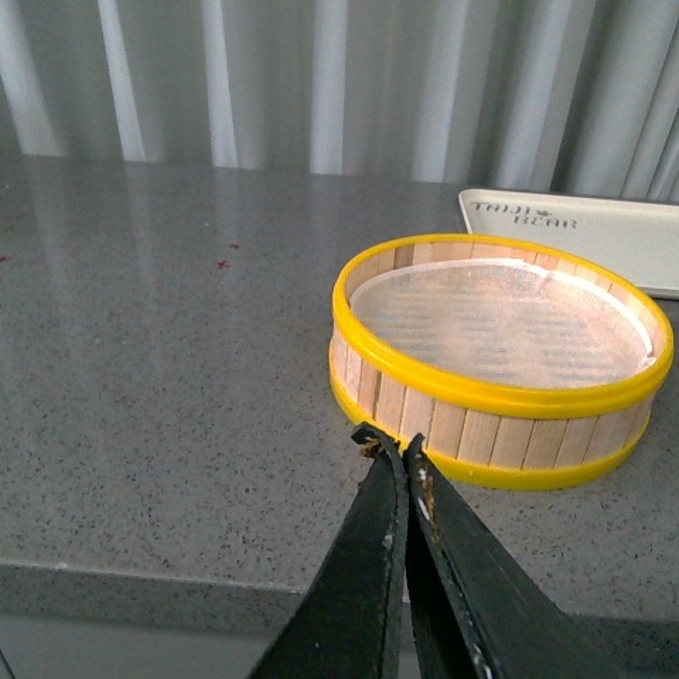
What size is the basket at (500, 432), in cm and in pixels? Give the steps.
Physical size ≈ 18.6 cm
Edges: (333, 335), (657, 389)
Size in pixels = √((657 - 333)² + (389 - 335)²) = 328 px
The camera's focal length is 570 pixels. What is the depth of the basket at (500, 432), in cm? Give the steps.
Distance = focal length · physical size / size in pixels = 570 · 18.6 / 328 = 32.3 cm
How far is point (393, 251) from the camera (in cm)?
44.1
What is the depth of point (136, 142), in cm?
80.8
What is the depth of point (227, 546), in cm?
27.5
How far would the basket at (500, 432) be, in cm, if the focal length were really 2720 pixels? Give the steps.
Distance = focal length · physical size / size in pixels = 2720 · 18.6 / 328 = 154.2 cm
